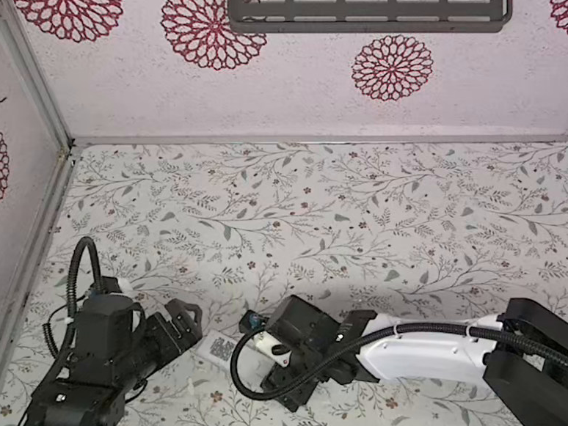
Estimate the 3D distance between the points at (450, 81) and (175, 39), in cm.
58.0
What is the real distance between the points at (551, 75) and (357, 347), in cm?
81.8
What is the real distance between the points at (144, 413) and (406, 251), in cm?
54.3
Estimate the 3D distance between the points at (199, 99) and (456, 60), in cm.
55.8
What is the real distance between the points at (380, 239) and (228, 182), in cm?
34.1
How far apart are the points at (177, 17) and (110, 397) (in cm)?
72.4
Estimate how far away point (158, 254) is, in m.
1.048
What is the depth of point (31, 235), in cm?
113.3
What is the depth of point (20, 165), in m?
1.106
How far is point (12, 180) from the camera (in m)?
1.071
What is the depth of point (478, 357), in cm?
51.0
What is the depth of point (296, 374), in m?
0.782
